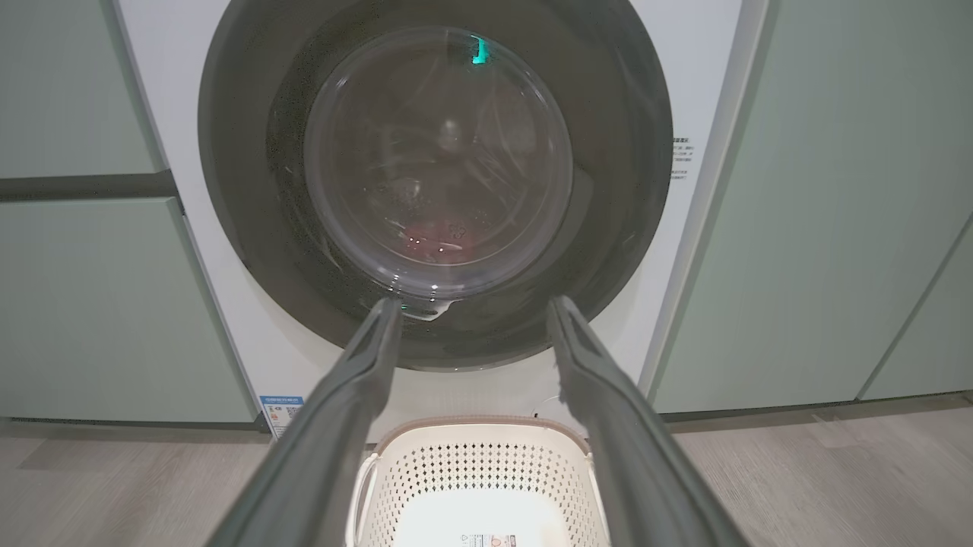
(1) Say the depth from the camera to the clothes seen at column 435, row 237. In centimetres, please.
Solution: Approx. 47.7 cm
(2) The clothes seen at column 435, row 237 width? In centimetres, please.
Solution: Approx. 5.8 cm
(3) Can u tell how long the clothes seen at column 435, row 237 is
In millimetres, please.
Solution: Approx. 94 mm
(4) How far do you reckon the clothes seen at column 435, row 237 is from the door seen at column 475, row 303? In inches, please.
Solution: Approx. 3.9 in
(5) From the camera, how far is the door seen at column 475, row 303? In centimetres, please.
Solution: Approx. 47.1 cm
